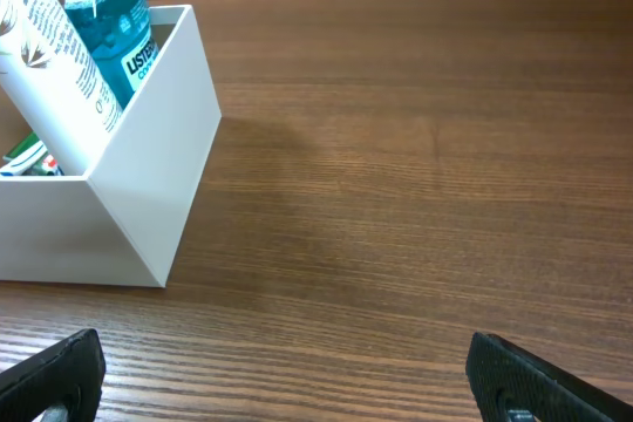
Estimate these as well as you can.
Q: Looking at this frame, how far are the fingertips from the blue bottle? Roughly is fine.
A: 0.23 m.
